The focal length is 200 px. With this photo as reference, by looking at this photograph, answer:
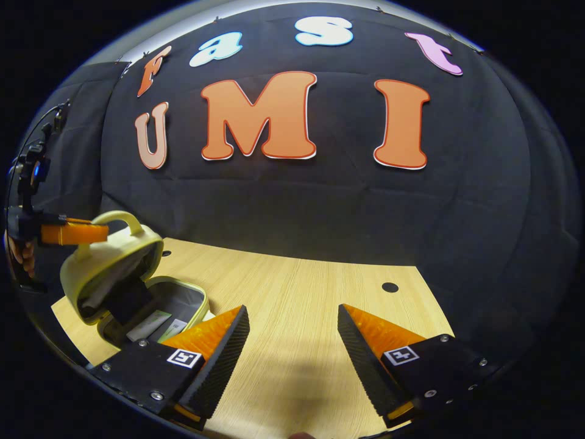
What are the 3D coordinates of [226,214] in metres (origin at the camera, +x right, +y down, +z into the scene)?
(-0.227, -0.019, 0.642)

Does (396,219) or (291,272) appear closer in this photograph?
(396,219)

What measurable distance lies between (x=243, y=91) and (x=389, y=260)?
762 millimetres

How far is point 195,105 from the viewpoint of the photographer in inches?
18.86

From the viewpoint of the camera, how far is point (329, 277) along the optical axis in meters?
0.566

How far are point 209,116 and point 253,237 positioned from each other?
48.6cm

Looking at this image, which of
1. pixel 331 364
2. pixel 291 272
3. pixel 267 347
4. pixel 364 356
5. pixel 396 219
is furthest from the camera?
pixel 291 272

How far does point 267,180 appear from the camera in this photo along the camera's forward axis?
55.5 centimetres

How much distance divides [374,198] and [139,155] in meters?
0.935

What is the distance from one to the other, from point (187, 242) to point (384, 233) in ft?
2.507

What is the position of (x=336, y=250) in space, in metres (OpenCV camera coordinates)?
(0.142, 0.113, 0.617)

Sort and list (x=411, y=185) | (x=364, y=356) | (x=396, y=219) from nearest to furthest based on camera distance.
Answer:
(x=364, y=356)
(x=411, y=185)
(x=396, y=219)

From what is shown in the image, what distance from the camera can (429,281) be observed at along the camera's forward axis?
58.2cm

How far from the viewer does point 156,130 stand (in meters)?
0.540

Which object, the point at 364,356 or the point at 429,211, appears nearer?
the point at 364,356

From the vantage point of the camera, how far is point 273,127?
18.74 inches

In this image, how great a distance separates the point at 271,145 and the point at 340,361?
2.007 feet

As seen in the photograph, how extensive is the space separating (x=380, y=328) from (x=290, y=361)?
0.992 feet

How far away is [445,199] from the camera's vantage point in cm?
45.0

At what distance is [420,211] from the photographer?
490 mm

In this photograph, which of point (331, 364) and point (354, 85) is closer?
point (331, 364)

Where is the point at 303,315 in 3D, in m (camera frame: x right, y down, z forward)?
(0.026, 0.260, 0.414)

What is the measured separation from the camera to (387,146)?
1.425 feet
